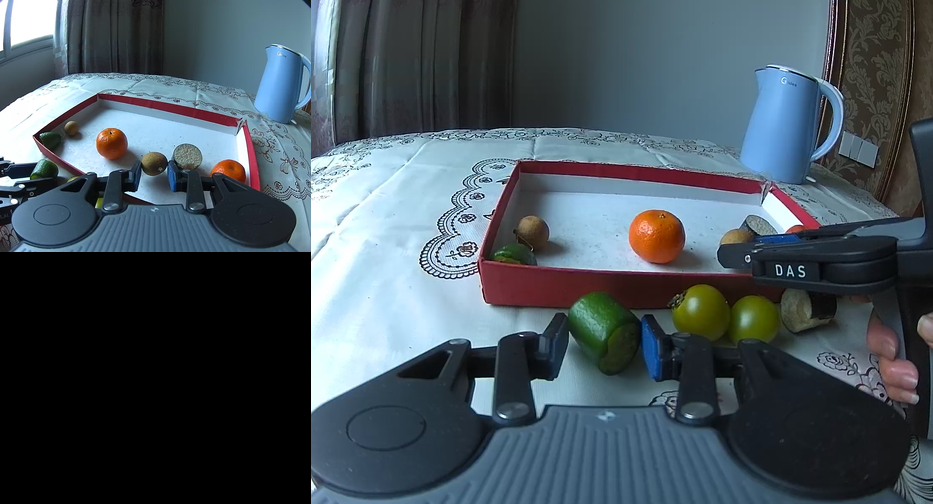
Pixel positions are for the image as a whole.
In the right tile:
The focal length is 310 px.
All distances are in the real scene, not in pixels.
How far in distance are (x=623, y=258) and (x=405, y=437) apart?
0.21 m

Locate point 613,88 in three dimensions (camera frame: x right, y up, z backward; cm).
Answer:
(-2.6, 64.6, -112.7)

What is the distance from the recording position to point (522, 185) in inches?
12.66

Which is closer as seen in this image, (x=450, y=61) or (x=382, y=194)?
(x=382, y=194)

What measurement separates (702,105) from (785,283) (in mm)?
1146

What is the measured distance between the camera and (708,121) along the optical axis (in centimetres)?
114.2

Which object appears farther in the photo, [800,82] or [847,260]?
[800,82]

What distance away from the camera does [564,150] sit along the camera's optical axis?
0.49 metres

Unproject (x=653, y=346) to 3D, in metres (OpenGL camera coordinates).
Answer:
(0.012, -0.034, -0.109)

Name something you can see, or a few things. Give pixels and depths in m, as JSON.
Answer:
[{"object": "red box", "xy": [614, 282], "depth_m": 0.181}, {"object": "dark-skinned cut chunk", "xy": [808, 309], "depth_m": 0.187}]

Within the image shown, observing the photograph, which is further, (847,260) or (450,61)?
(450,61)

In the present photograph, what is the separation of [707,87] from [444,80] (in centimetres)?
94.8

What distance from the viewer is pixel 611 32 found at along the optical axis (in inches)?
39.69

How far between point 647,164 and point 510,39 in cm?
105.8

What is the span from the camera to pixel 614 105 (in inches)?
45.74

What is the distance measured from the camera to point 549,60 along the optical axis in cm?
108.5

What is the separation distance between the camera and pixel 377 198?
0.28 metres

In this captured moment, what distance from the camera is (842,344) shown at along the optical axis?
189mm
